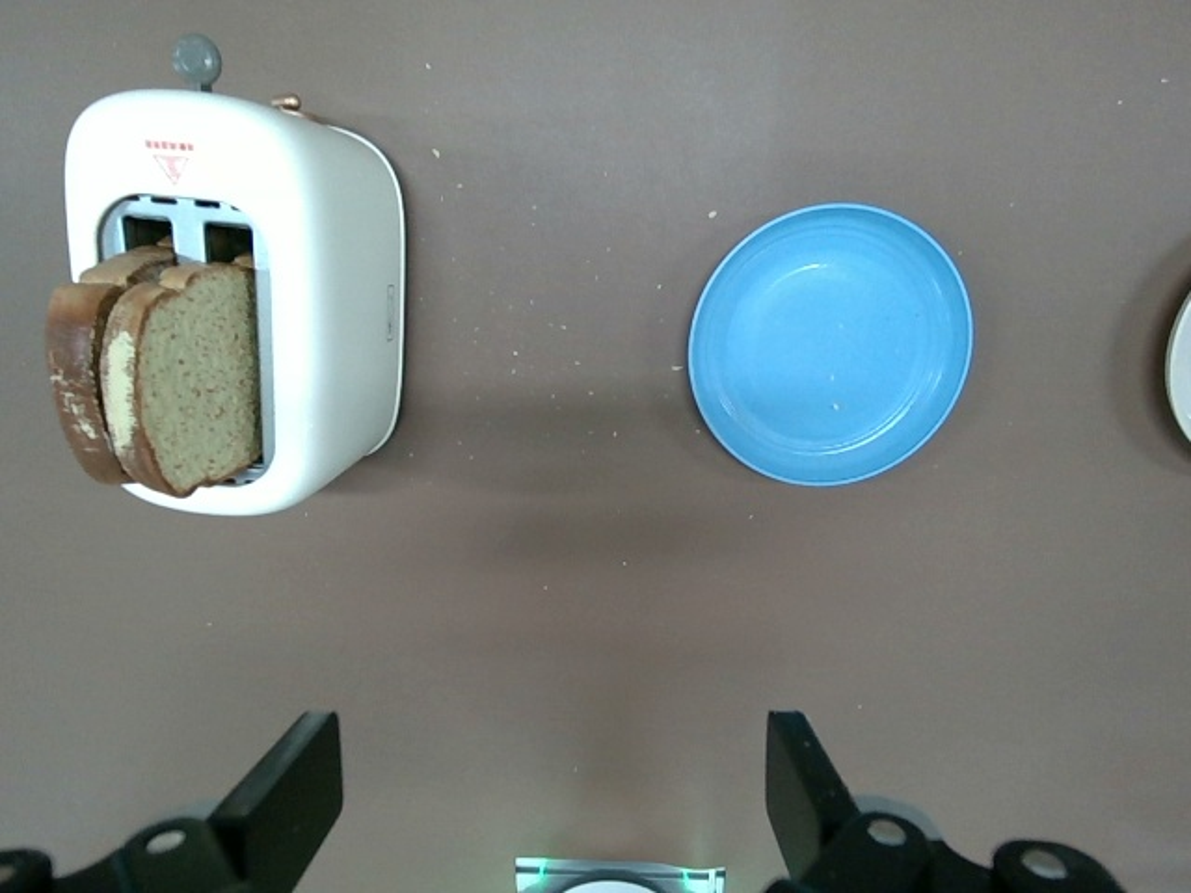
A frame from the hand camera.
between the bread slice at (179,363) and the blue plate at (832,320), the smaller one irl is the bread slice.
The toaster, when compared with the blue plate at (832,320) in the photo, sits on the left.
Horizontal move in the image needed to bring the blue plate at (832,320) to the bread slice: left.
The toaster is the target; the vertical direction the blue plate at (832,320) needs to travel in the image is up.
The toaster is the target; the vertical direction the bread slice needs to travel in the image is up.
